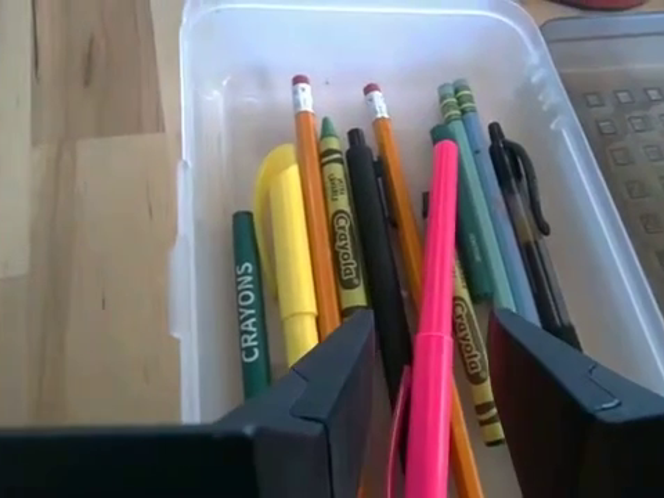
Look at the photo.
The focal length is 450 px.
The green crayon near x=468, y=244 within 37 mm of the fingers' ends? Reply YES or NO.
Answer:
NO
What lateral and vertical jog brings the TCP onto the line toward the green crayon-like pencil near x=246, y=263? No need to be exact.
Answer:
left: 56 mm; up: 0 mm
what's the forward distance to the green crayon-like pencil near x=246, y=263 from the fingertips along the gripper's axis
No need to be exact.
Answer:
about 42 mm
